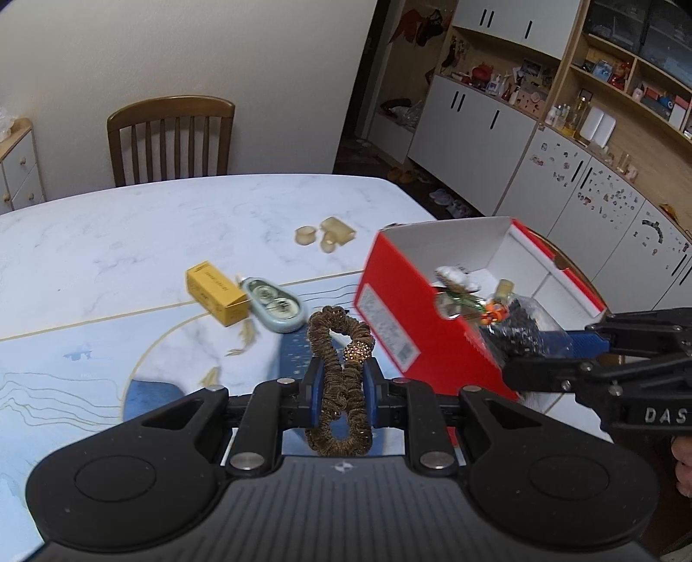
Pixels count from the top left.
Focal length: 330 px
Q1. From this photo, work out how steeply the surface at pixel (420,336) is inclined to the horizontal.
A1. 90°.

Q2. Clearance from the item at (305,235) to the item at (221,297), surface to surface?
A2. 14.6cm.

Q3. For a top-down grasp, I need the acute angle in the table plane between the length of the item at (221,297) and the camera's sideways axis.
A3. 34°.

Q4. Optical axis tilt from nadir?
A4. 49°.

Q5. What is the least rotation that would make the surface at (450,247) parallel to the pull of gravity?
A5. 3°.

